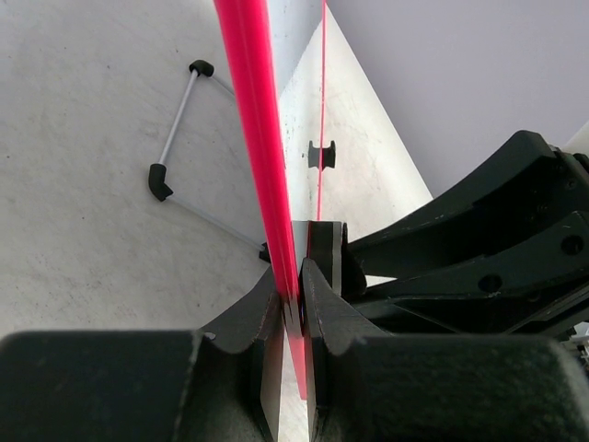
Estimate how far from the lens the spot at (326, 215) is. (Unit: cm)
40.0
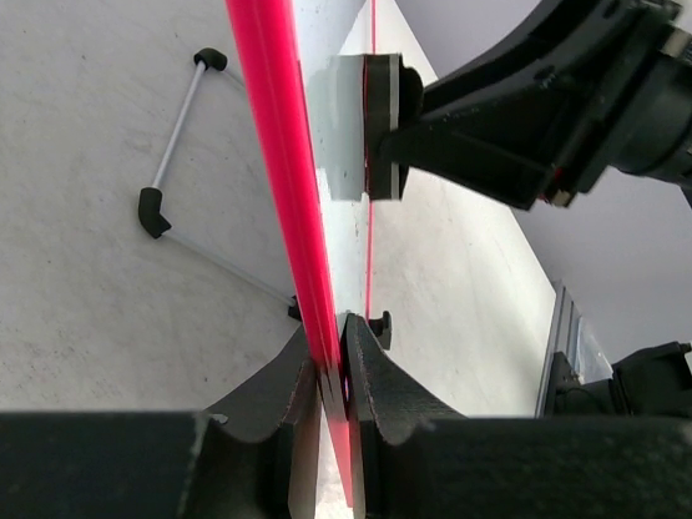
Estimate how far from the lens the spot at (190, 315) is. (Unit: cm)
23.7
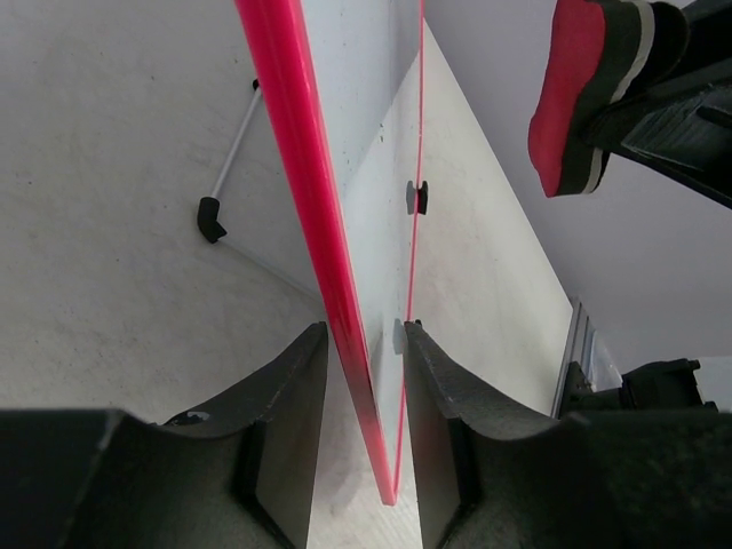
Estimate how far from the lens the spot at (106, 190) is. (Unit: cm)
21.0
